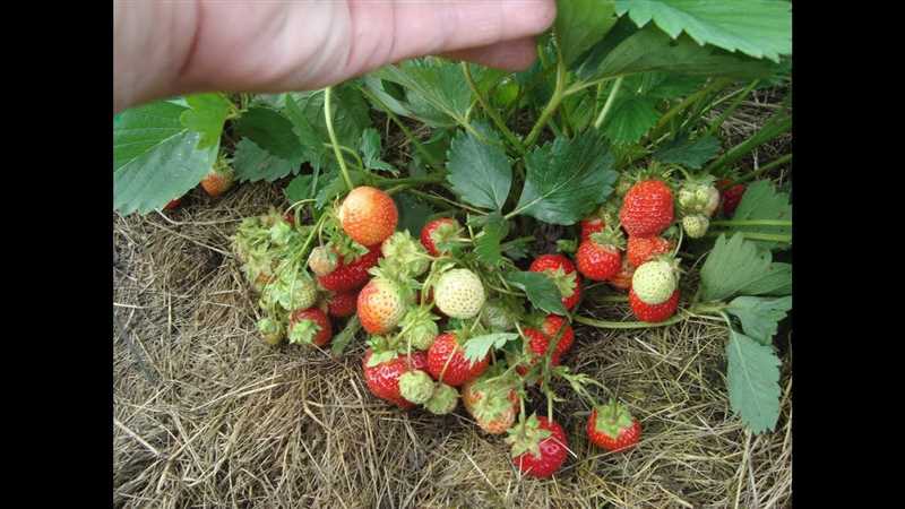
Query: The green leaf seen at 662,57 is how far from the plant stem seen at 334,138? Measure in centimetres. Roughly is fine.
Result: 19cm
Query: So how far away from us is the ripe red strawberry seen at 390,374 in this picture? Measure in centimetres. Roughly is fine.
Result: 60cm
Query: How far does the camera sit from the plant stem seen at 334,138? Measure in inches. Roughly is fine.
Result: 24in
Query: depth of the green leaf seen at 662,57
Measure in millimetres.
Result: 492mm
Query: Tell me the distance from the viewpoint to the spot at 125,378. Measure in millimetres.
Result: 704mm
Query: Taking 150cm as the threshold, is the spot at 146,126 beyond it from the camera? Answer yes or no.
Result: no
